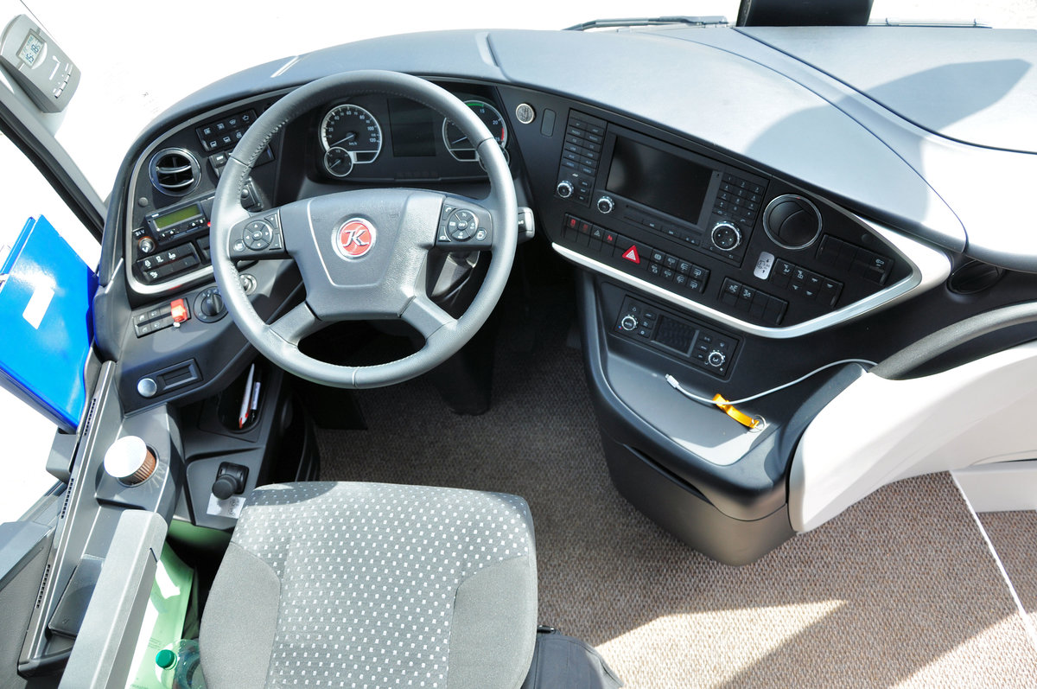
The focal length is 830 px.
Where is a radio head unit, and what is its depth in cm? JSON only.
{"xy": [659, 188], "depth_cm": 131.6}
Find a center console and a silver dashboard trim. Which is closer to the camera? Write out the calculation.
Center console: at (703, 315), depth ≈ 138.8 cm
Silver dashboard trim: at (881, 299), depth ≈ 119.4 cm
Comparison: 119.4 < 138.8
Answer: silver dashboard trim
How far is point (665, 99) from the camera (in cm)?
124.9
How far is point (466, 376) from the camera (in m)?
1.85
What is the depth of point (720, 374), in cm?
140.9
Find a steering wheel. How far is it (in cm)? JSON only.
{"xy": [362, 242], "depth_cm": 123.4}
